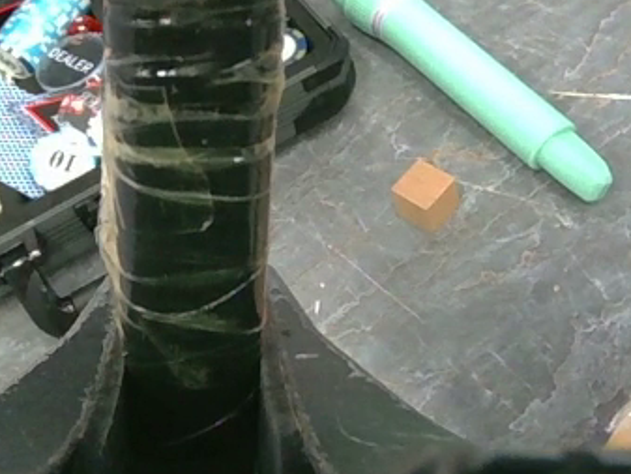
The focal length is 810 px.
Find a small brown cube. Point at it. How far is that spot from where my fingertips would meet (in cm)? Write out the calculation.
Where the fingertips would meet: pixel (195, 284), depth ≈ 14.9 cm
Small brown cube: pixel (427, 188), depth ≈ 43.4 cm
Forward = object depth - fingertip depth = 43.4 - 14.9 = 28.5 cm
Right of the fingertips ≈ 12.1 cm
Down from the fingertips ≈ -1.5 cm
Total distance = √(forward² + right² + down²) = √(28.5² + 12.1² + (-1.5)²) = 31.0 cm
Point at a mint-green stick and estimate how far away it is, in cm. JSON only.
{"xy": [394, 15], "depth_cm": 50.2}
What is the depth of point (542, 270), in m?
0.41
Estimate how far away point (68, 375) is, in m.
0.09
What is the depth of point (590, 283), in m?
0.40
